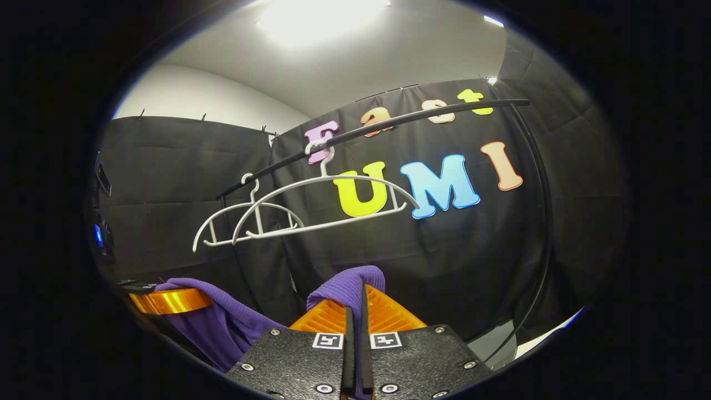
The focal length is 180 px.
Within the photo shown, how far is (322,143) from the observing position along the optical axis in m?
0.323

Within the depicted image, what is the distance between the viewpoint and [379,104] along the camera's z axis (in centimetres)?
102.1

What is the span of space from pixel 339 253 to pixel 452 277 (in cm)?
59.5

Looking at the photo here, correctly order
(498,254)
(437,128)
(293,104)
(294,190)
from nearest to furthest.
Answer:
(498,254)
(437,128)
(294,190)
(293,104)

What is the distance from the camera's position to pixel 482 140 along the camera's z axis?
0.716 metres

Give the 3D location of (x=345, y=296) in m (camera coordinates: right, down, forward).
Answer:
(-0.008, 0.076, 0.112)

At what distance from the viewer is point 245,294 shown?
68.4cm

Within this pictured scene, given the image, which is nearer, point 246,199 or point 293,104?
point 246,199

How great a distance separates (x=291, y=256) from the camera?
1.021 m

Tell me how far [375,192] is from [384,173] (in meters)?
0.122

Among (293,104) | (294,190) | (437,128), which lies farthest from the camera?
(293,104)

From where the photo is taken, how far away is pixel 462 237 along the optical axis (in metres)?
0.699

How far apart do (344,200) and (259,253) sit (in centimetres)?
60.4

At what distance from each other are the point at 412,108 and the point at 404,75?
5.645 ft

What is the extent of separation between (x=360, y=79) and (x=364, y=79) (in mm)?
49

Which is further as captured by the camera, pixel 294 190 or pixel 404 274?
pixel 294 190

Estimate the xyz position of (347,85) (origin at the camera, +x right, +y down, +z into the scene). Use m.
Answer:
(-0.130, -1.911, 2.012)

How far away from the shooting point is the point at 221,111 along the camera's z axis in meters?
1.175

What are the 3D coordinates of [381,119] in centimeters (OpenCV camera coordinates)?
(15.9, -60.2, 99.3)

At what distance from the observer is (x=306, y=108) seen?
236.4 cm

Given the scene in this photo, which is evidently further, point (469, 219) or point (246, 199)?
point (246, 199)

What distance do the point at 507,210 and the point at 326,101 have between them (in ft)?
9.070

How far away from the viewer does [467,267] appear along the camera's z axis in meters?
0.669
